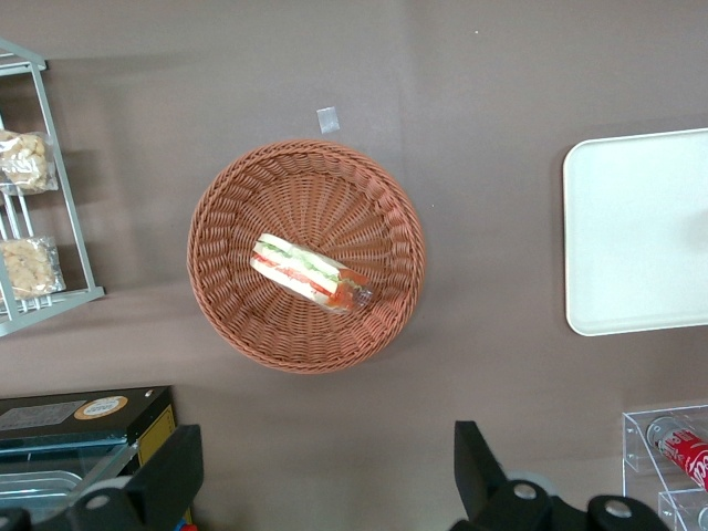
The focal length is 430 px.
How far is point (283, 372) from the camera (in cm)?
61.7
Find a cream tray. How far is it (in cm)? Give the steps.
Pixel: (642, 232)
Endpoints: (635, 135), (635, 331)
Span in the image = 331 − 135 = 196 px
Real span ≈ 26.5 cm
Distance from the camera = focal length × real span ÷ span in the image = 430 × 26.5 ÷ 196 = 58.1 cm
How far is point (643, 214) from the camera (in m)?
0.570
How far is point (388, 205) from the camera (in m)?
0.536
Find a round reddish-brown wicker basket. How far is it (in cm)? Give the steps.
Pixel: (232, 210)
Endpoints: (221, 172), (391, 341)
Span in the image = √((391 − 221)² + (341 − 172)²) = 240 px
Real span ≈ 29.6 cm
Distance from the camera = focal length × real span ÷ span in the image = 430 × 29.6 ÷ 240 = 53.0 cm
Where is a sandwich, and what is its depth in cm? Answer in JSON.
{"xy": [304, 272], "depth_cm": 49.0}
